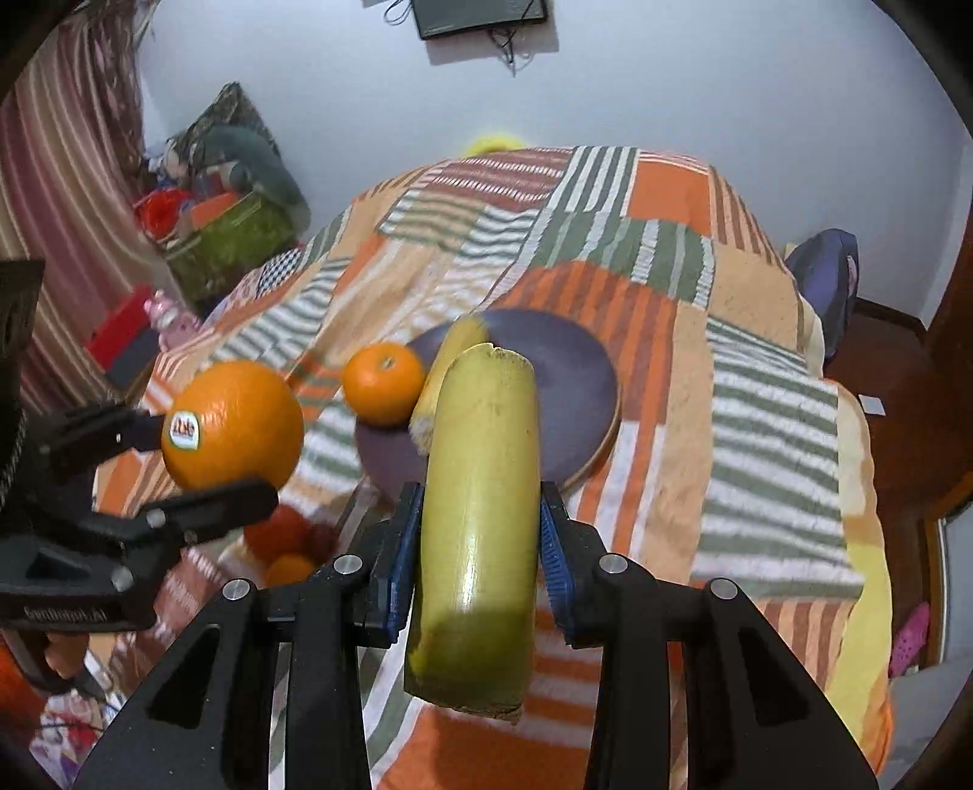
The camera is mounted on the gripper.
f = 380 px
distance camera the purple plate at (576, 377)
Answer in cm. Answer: 25.8 centimetres.
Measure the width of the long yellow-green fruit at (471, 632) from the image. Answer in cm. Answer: 3.1 centimetres.
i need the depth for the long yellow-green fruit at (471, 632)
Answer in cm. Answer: 7.5 centimetres.
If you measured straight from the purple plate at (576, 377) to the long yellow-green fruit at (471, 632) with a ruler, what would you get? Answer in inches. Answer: 8.2 inches.
